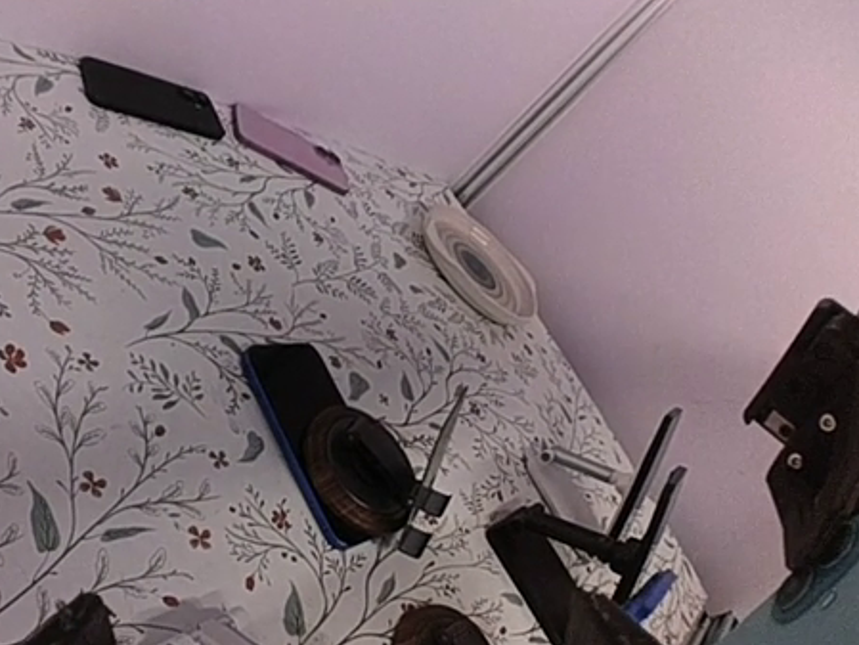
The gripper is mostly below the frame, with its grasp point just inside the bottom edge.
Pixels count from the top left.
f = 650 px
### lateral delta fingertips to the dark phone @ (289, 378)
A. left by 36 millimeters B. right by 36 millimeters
A

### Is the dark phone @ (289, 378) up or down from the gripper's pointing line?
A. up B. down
B

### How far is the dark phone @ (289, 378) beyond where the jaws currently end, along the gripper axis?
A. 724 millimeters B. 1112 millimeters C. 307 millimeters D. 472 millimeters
C

